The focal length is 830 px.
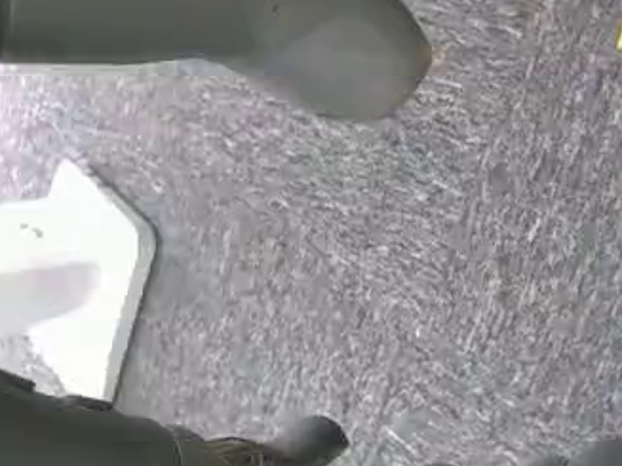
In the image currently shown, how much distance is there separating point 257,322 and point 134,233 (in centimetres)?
21.2

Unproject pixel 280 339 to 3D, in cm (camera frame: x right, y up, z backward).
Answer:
(-2.7, -10.7, -83.4)

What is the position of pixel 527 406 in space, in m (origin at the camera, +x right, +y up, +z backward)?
(0.171, -0.137, -0.628)

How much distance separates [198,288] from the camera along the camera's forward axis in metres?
0.93

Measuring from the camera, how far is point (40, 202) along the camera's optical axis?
107.7 cm

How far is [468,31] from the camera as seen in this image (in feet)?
2.22

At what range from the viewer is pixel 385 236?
2.426 ft

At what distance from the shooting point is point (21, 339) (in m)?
1.18

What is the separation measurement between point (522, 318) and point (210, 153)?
1.401ft

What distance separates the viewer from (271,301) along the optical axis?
33.26 inches

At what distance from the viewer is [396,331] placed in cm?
72.6

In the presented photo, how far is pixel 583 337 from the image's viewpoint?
23.41 inches

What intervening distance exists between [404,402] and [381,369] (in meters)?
0.04

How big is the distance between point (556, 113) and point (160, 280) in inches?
20.88

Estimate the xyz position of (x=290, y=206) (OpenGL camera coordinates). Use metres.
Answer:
(-0.017, 0.026, -0.831)

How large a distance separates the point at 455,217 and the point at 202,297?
348 mm

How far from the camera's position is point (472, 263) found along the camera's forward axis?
670 mm

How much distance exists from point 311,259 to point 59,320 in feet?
1.38
